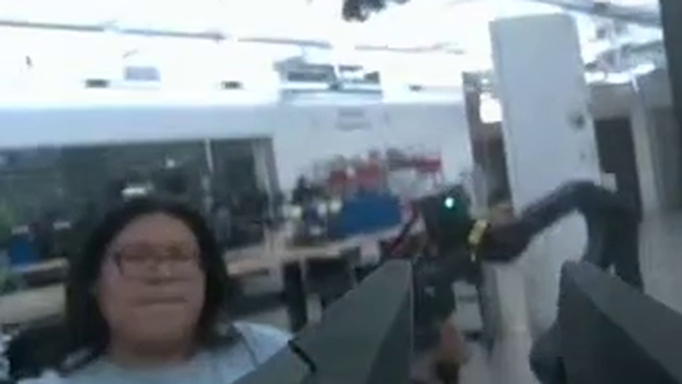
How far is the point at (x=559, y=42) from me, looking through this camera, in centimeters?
358.3
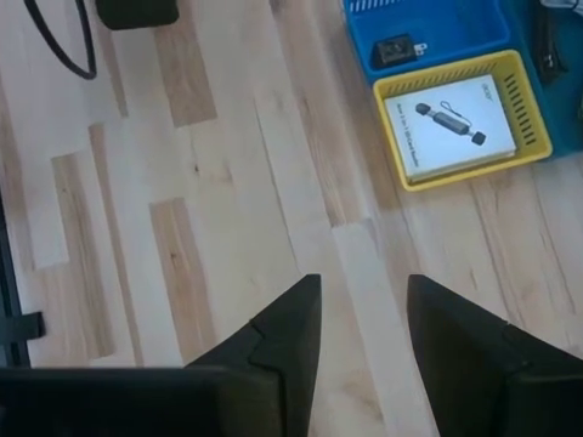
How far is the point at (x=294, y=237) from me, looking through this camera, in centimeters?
41.2
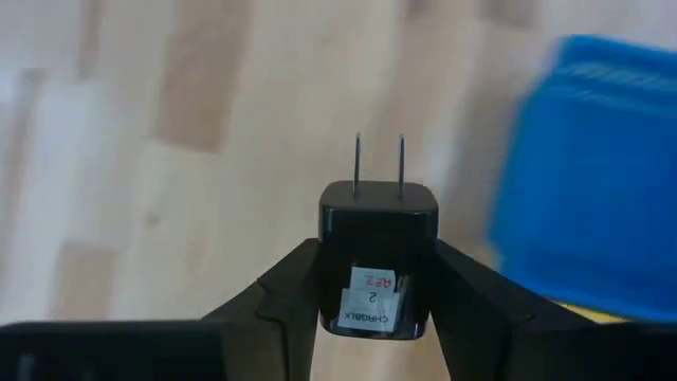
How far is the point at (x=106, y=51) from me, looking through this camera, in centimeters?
21.0
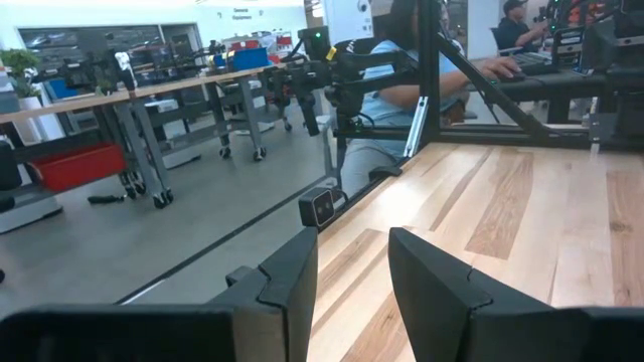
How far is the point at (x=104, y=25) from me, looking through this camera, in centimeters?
395.3
